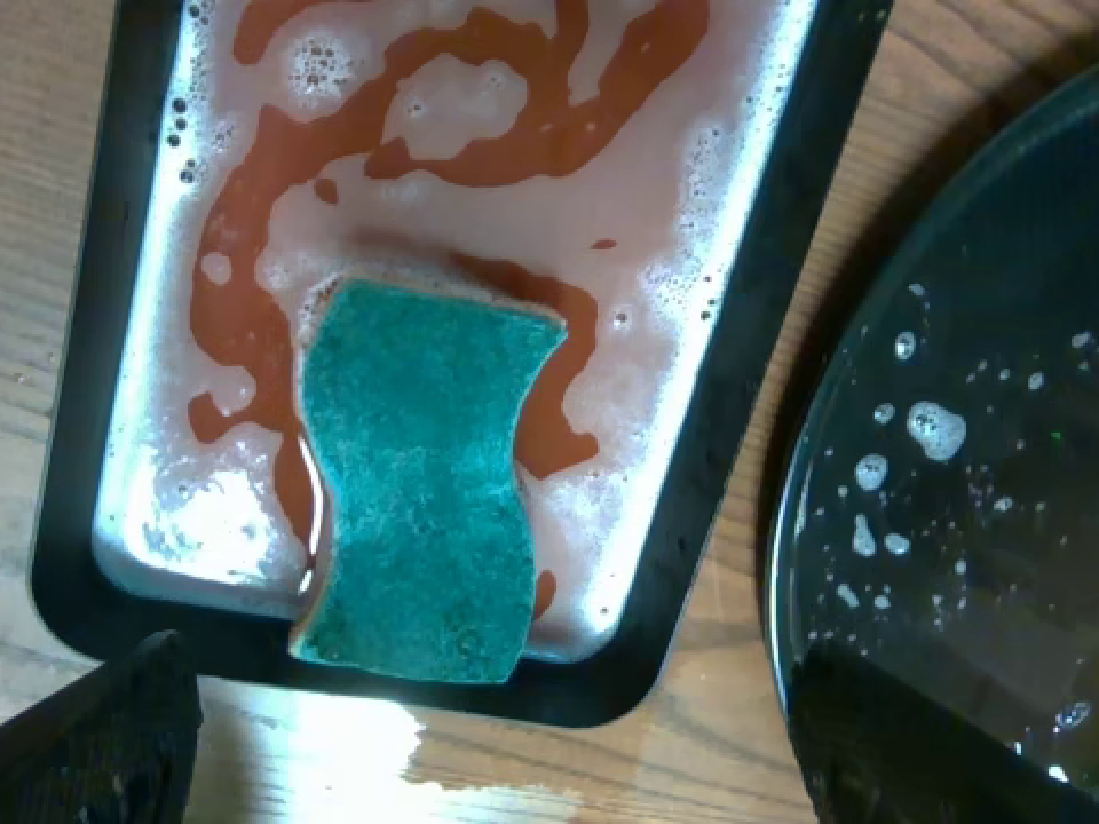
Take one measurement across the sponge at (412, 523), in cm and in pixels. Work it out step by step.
Actual size ≈ 11.3 cm
Opposite edges: (395, 676), (439, 294)
Size in the image = √((439 - 395)² + (676 - 294)²) = 385 px
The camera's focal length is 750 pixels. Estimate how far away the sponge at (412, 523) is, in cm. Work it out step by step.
Distance from the camera = focal length × actual size / size in the image = 750 × 11.3 / 385 = 22.0 cm
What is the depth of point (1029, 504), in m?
0.285
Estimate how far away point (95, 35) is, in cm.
20.4
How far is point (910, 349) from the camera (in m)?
0.260
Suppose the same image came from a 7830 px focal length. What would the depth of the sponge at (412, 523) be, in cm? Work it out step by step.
Distance from the camera = focal length × actual size / size in the image = 7830 × 11.3 / 385 = 229.8 cm
